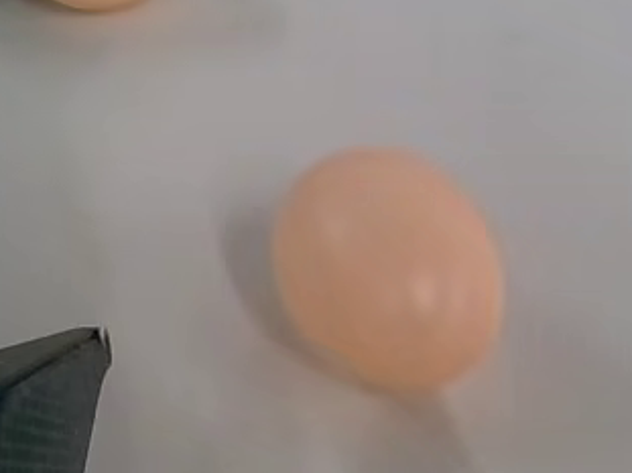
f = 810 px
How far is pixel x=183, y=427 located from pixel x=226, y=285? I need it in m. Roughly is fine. 0.04m
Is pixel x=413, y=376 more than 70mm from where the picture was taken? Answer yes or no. yes
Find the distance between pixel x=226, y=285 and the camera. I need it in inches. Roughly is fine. 7in
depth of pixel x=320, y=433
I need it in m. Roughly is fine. 0.15m
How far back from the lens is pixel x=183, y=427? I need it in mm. 148mm
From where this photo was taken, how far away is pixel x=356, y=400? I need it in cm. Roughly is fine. 16cm
